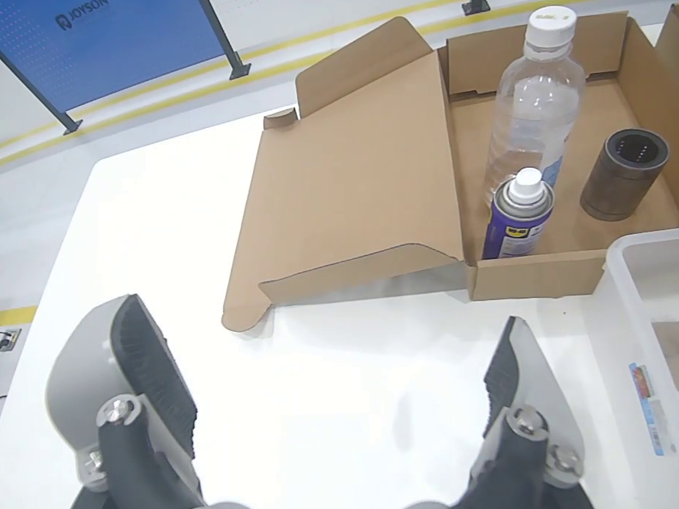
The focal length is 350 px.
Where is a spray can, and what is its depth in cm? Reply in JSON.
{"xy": [521, 204], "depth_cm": 26.0}
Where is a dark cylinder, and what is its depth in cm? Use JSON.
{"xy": [633, 156], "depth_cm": 30.4}
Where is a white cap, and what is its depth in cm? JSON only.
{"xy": [551, 26], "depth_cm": 21.4}
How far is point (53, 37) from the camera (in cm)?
211.9
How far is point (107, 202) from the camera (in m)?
0.591
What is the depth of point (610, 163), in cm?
29.1
